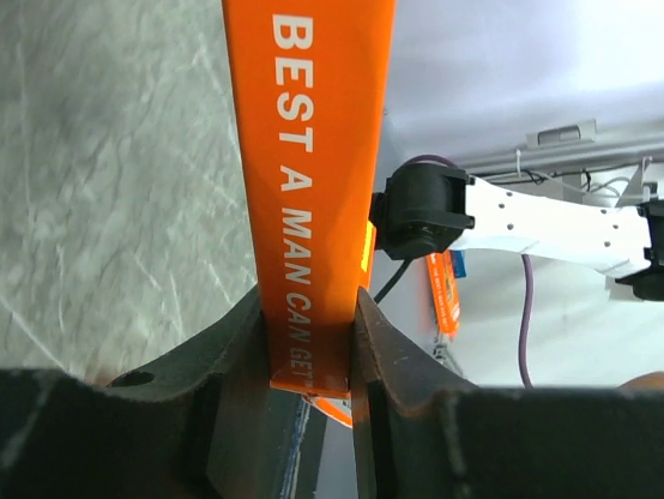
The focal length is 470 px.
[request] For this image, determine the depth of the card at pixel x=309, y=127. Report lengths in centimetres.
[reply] 7.4 centimetres
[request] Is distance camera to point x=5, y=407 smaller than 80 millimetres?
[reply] Yes
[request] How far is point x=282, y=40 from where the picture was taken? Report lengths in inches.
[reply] 2.6 inches
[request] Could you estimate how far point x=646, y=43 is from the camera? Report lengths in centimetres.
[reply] 59.7 centimetres
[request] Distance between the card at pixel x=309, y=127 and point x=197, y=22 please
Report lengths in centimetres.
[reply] 34.4 centimetres
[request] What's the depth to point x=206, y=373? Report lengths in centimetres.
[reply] 7.9 centimetres
